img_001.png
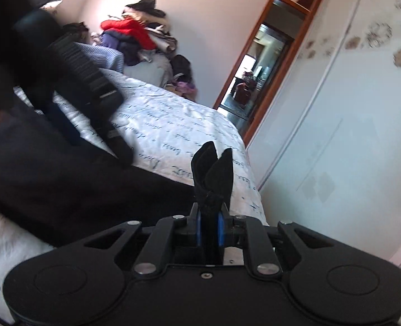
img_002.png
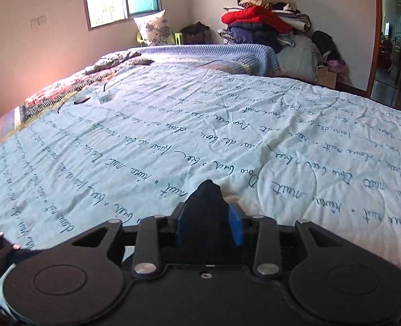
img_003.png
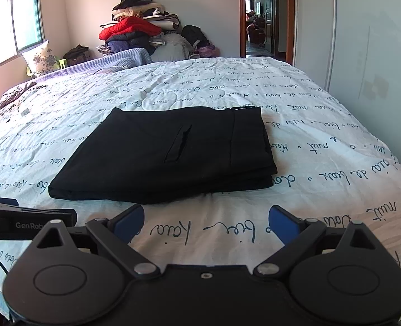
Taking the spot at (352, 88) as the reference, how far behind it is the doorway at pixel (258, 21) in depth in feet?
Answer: 10.4 feet, approximately.
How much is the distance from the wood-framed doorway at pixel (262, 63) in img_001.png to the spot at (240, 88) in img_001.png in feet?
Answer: About 2.9 feet.
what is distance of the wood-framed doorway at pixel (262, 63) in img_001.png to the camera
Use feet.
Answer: Estimated at 12.3 feet.
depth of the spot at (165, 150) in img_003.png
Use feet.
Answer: Depth: 0.8 feet.
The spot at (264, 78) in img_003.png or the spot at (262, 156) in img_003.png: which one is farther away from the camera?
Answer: The farther one is the spot at (264, 78) in img_003.png.
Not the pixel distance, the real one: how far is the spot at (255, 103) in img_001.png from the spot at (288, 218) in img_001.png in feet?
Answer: Straight line: 13.0 feet.
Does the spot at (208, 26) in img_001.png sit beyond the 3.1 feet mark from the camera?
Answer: Yes
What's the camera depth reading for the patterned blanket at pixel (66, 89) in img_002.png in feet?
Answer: 3.3 feet, roughly.
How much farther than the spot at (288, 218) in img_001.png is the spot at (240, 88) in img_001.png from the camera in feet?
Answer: My estimate is 12.5 feet.
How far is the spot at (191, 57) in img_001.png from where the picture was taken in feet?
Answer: 8.1 feet, roughly.
